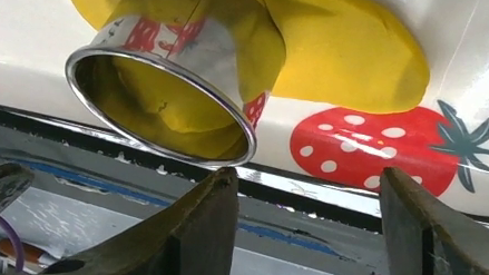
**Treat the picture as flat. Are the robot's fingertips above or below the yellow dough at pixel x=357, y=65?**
below

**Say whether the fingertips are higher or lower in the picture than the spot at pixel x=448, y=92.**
lower

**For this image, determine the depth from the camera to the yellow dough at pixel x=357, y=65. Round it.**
0.15 m

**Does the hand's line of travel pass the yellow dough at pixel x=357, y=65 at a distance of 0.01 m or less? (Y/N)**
N

